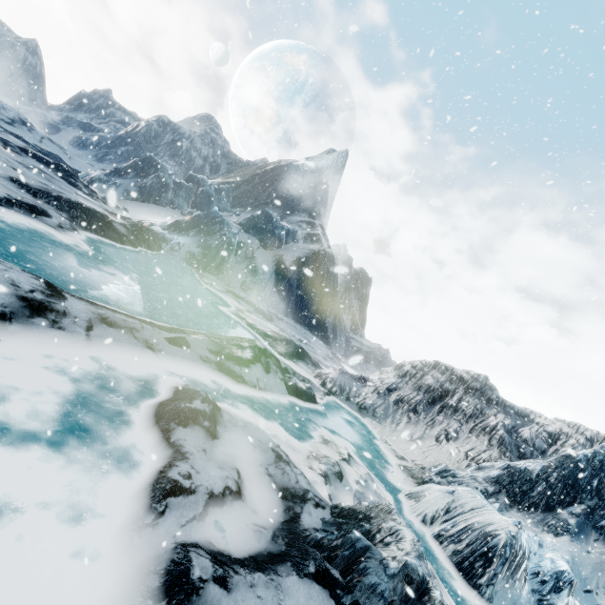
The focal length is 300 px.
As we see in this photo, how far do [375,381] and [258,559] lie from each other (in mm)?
14354

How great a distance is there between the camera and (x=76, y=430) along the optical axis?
178 inches

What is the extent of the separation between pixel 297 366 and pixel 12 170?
18.0 meters

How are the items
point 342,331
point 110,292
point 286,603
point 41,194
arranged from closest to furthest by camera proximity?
point 286,603
point 110,292
point 41,194
point 342,331

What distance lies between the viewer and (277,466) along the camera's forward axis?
611 cm

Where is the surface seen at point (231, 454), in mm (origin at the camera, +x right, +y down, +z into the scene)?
(-1337, 2851, 5701)

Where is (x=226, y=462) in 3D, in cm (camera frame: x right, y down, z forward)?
(-134, 282, 537)

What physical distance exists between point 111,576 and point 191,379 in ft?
16.2

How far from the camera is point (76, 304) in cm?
688

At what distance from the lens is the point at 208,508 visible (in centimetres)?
428

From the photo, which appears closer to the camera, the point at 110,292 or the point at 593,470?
the point at 110,292

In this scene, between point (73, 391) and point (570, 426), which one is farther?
point (570, 426)

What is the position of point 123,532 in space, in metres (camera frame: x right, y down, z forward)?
(-2.02, 2.59, 3.44)

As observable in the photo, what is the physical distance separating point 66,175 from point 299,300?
24.2m

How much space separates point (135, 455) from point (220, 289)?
809 inches

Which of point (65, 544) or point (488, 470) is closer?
point (65, 544)

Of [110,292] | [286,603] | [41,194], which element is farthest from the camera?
[41,194]

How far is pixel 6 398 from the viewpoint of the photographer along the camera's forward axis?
417 centimetres

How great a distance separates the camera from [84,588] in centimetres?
291

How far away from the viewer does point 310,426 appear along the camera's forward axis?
985 centimetres

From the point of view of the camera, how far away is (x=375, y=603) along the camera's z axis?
144 inches

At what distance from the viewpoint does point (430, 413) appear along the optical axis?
15.7m

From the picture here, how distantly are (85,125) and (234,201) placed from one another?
190 feet
